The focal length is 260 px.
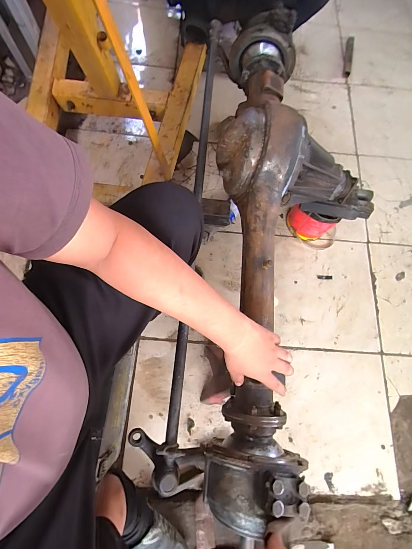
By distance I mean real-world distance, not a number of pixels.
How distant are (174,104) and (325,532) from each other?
1.320 metres

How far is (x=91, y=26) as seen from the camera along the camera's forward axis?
595 millimetres

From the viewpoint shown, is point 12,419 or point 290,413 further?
point 290,413

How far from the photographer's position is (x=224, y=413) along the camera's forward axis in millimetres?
492

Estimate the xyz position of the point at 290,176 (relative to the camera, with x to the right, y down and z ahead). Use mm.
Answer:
(186, -217, 569)

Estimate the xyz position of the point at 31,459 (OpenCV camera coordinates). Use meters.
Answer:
(-0.180, 0.191, 0.266)

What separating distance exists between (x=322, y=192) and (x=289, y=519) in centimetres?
66.4

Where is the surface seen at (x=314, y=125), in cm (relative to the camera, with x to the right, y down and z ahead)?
(41.5, -57.1, 98.4)

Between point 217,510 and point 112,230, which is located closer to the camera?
point 112,230

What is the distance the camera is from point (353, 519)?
0.694 metres

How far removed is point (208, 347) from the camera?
32.23 inches

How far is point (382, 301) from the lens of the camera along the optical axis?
2.798ft

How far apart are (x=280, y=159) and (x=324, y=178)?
0.159m

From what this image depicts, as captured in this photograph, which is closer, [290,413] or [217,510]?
[217,510]

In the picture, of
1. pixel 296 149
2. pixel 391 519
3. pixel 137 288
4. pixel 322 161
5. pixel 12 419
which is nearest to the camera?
pixel 12 419

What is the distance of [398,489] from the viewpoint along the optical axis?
0.714 metres

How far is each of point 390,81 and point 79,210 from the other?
1.300 m

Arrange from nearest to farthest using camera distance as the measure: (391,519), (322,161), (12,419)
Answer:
1. (12,419)
2. (322,161)
3. (391,519)

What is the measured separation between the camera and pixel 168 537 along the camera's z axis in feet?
2.020

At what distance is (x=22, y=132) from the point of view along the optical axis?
178mm

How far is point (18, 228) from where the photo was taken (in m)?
0.194

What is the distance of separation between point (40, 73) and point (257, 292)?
1.008 meters

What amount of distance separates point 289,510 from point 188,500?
1.461 feet
